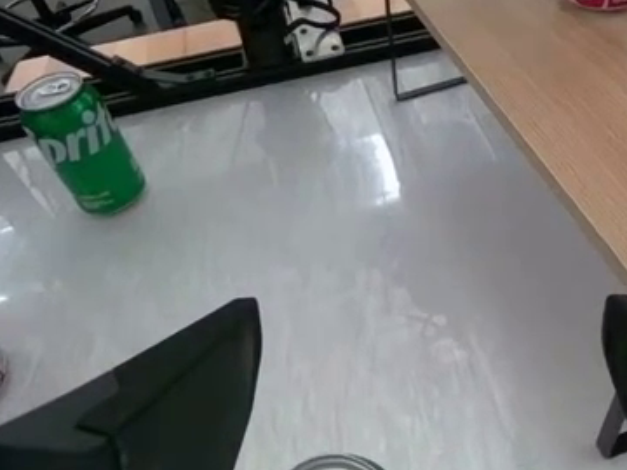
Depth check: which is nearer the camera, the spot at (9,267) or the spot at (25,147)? the spot at (9,267)
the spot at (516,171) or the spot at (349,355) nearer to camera the spot at (349,355)
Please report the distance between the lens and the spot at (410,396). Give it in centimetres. 38.0 centimetres
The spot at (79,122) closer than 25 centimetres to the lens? no
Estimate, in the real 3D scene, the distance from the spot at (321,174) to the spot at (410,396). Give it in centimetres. 24.9 centimetres
